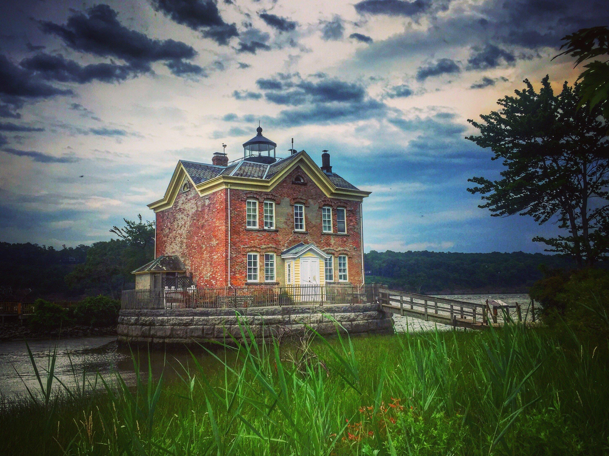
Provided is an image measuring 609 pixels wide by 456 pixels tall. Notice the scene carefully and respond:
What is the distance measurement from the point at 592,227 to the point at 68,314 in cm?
3105

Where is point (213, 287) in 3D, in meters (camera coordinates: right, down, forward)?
(-4.92, 3.19, 22.36)

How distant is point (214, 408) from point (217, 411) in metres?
0.12

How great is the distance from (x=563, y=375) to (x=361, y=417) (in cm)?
178

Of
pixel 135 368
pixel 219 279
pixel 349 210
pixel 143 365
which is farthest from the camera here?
pixel 349 210

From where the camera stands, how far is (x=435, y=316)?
16.8m

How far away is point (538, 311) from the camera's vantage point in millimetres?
12879

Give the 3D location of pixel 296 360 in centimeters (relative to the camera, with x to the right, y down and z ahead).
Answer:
(-11, 166, 528)

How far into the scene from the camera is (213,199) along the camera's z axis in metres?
23.7

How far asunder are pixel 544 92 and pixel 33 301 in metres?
37.5

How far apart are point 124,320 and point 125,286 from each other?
28753mm

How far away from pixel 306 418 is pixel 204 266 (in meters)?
22.0

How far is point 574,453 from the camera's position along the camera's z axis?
209cm

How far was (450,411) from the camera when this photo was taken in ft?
9.15

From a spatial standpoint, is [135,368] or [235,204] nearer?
[135,368]

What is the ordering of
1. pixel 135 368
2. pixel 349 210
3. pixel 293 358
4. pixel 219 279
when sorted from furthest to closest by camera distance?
pixel 349 210 > pixel 219 279 > pixel 293 358 > pixel 135 368

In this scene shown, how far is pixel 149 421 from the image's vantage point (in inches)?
88.0

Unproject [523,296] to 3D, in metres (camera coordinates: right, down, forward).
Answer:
(37.72, 11.71, 73.56)

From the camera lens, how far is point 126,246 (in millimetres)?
47632

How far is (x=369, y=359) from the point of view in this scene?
6286 millimetres

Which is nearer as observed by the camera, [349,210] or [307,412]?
[307,412]

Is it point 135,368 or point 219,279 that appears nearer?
point 135,368

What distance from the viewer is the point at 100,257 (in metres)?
44.8
